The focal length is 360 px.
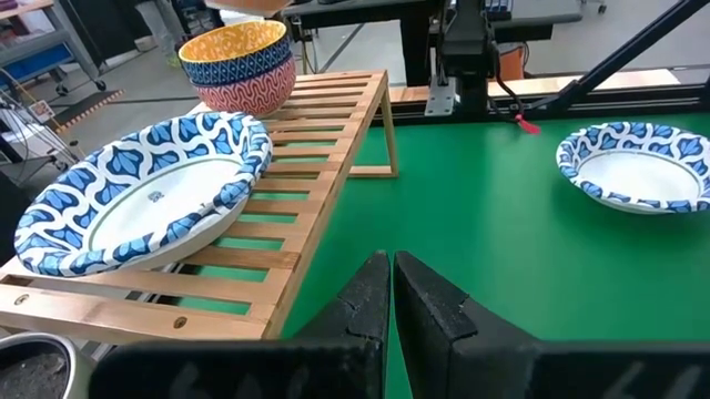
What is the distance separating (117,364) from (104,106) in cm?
466.3

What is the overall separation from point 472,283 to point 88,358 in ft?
1.184

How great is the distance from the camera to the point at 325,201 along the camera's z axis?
28.8cm

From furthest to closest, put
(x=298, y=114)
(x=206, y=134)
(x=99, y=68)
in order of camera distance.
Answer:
(x=99, y=68), (x=298, y=114), (x=206, y=134)

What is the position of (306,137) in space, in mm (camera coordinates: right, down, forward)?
(-53, -66, 369)

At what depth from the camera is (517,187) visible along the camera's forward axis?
519mm

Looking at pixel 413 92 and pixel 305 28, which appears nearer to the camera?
pixel 413 92

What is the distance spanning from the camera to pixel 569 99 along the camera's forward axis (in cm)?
62.6

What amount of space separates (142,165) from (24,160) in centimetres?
332.9

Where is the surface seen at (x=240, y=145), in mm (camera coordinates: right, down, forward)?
(-101, -48, 306)

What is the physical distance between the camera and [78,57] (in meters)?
4.127

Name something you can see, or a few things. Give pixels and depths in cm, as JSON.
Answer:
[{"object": "stacked small bowls", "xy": [239, 67], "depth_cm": 35.6}]

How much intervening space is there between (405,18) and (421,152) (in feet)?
1.841

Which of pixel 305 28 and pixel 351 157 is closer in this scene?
pixel 351 157

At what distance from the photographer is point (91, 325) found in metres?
0.226

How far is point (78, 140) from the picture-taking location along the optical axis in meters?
3.153

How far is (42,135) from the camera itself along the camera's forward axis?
2802 mm

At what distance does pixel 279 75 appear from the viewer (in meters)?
0.389
